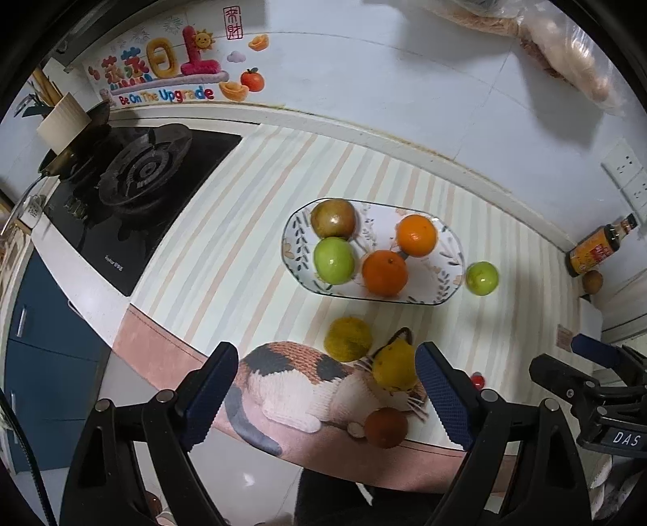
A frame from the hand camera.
Jaw opening for the brown fruit? Measure in centimetres.
Answer:
I'd estimate 6.3 centimetres.
Which is further off, the loose green apple or the gas stove?
Answer:
Farther: the gas stove
Quick check: how far is the loose green apple at (481, 278) from the gas stove at (138, 178)? Measure in centimetres.
Answer:
The distance is about 68.5 centimetres.
Give me the direct distance from the oval patterned plate at (451, 259) to the brown fruit at (333, 219). Measure in centimetres.
Answer:
Estimated: 20.0 centimetres.
distance from camera to the brown fruit? Measure in centimetres.
Answer:
Looks like 31.9 centimetres.
